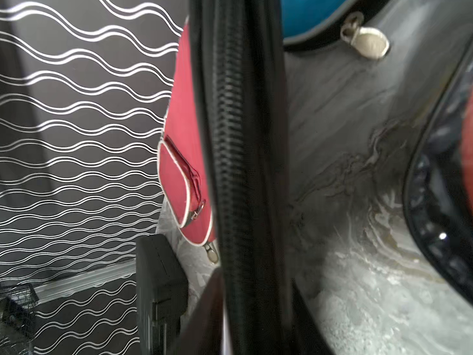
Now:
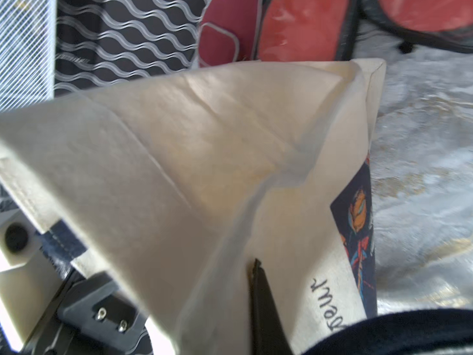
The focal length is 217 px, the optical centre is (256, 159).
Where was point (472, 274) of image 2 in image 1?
out of view
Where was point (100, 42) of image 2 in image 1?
[45, 166]
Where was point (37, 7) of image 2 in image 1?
out of view
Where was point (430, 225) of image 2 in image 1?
out of view
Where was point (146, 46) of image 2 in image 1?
[107, 157]
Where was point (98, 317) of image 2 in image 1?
out of view
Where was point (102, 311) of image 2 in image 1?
out of view
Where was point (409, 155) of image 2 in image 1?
out of view
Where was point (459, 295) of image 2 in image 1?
out of view
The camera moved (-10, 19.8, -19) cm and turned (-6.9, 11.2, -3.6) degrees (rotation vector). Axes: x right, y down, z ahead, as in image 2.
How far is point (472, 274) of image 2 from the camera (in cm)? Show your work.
Same point in image 1: out of view, so can't triangulate
Estimated depth ~ 25.3 cm
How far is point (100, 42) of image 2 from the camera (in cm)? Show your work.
Same point in image 1: (45, 166)
Lens distortion: small, but non-square pixels can throw off triangulation
Estimated depth ~ 51.0 cm
